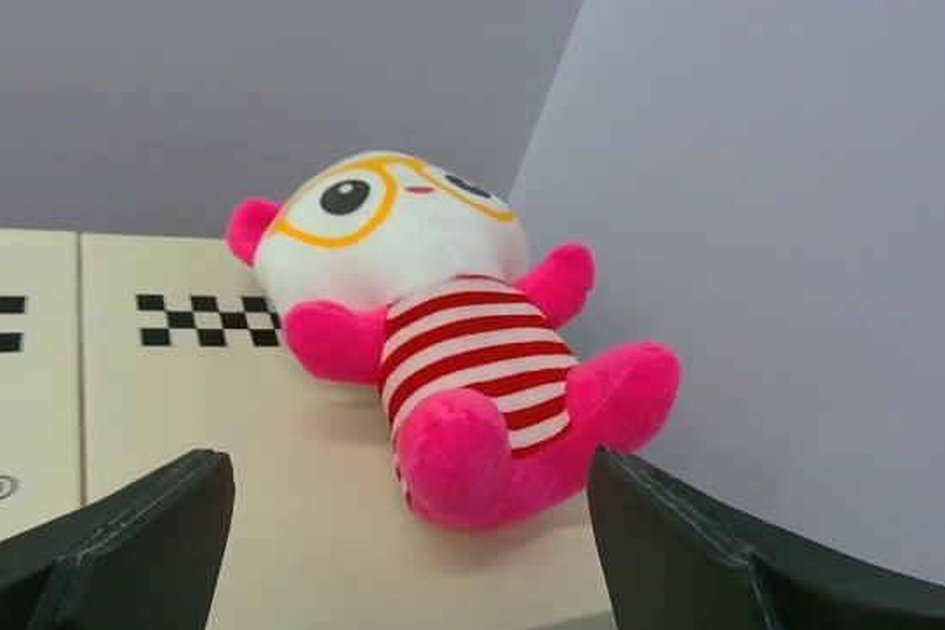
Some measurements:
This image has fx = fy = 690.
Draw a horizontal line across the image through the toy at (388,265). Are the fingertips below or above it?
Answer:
below
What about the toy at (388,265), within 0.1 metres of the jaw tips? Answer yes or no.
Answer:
no
